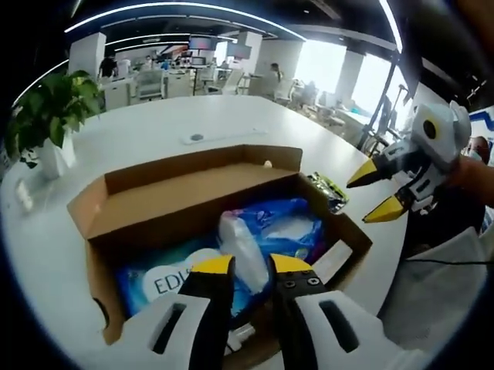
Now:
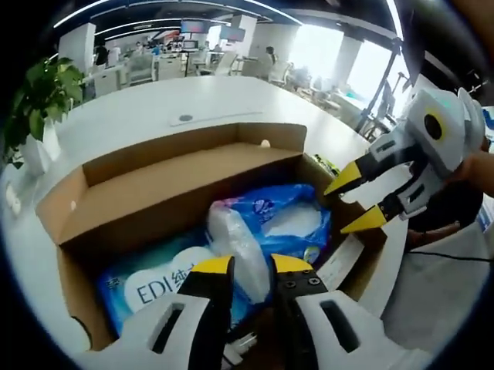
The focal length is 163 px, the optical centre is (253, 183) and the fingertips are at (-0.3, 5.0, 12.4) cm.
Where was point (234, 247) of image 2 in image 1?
[238, 248]
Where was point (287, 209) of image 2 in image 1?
[284, 218]
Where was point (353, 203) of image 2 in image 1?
[341, 214]
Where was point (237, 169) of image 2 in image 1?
[243, 186]
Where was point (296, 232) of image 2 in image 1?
[290, 236]
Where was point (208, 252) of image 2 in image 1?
[217, 252]
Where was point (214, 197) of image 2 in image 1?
[224, 208]
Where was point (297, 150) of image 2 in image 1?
[294, 170]
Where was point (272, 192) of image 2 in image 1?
[271, 204]
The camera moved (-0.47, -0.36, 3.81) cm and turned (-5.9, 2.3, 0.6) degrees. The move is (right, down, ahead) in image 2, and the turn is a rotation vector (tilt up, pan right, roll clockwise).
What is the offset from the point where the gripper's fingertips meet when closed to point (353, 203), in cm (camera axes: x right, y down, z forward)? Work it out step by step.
In image 1: (341, 214)
Lens distortion: too large to triangulate
Estimated depth ≈ 15.9 cm
Right of the camera ≈ 11.5 cm
Down from the camera ≈ 2.3 cm
Offset = (right, down, depth) - fingertips = (11.5, 2.3, 15.9) - (-0.3, 5.0, 12.4) = (11.8, -2.7, 3.5) cm
Is that point where the fingertips would close? no
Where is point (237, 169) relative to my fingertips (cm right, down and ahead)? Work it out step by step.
In image 1: (243, 186)
Lens distortion: small
Without the rotation = (243, 186) rotated by (5.9, -2.3, -0.6) degrees = (236, 169)
Disparity in x = 236 - 237 = -1 px, too small to triangulate
Estimated depth ≈ 15.7 cm
Right of the camera = (x - centre x) * depth / focal length = (237 - 253) * 15.7 / 163 = -1.5 cm
Down from the camera = (y - centre y) * depth / focal length = (169 - 183) * 15.7 / 163 = -1.3 cm
Offset = (right, down, depth) - fingertips = (-1.5, -1.3, 15.7) - (-0.3, 5.0, 12.4) = (-1.2, -6.3, 3.3) cm
Is that point where the fingertips would close? no
